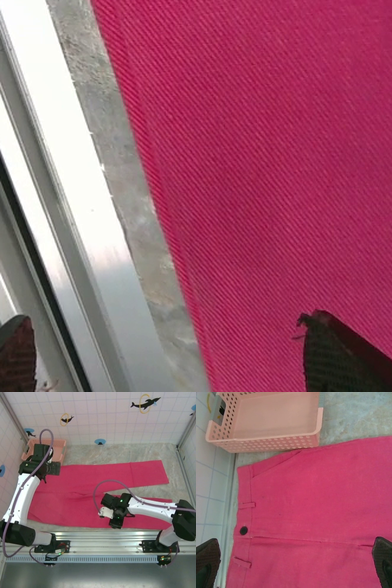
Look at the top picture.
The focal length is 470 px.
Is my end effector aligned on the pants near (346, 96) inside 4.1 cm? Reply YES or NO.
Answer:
NO
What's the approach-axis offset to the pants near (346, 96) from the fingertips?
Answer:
0.065 m
